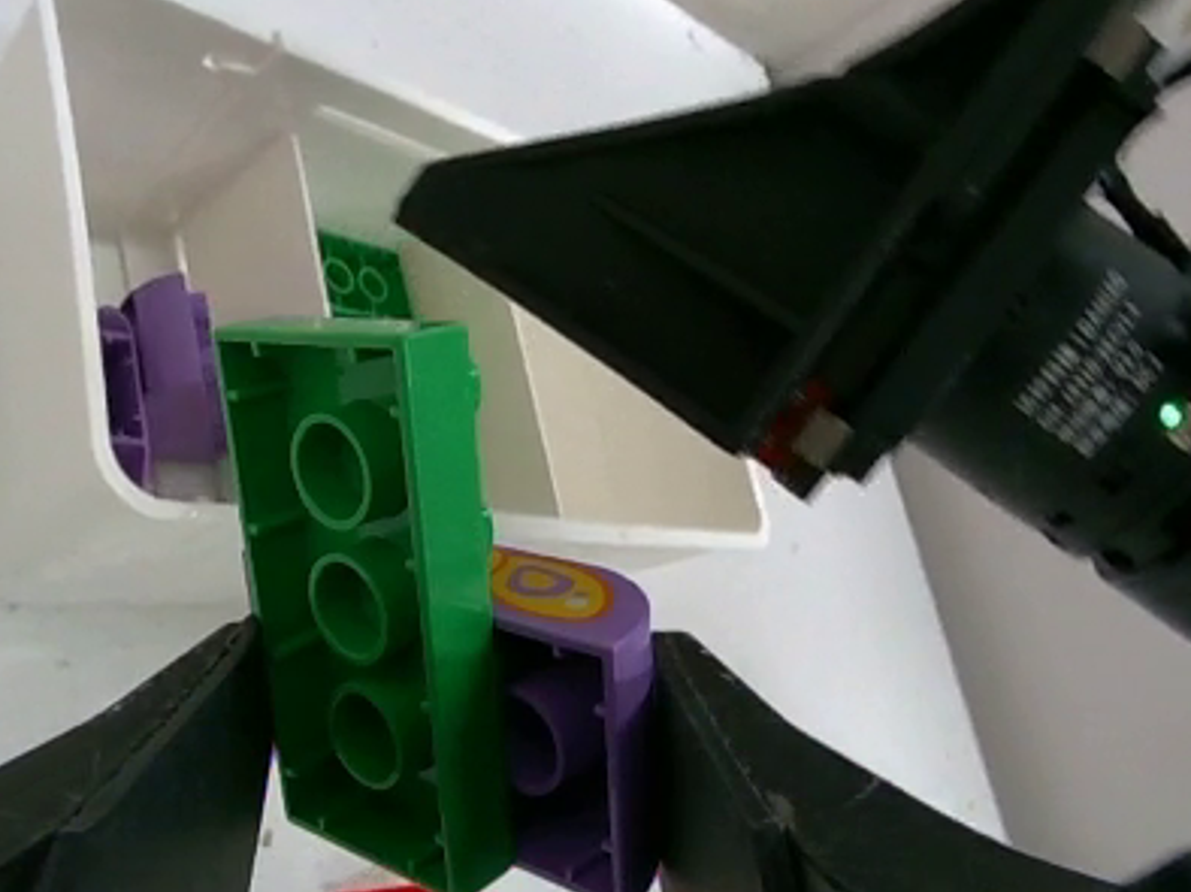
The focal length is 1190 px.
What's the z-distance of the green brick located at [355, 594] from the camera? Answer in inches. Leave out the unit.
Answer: 5.3
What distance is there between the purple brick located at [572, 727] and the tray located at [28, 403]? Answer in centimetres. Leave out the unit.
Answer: 18.8
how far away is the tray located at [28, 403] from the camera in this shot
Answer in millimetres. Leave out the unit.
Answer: 266
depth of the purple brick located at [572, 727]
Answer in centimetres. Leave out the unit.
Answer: 12.7
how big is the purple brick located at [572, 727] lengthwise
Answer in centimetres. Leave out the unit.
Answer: 3.8
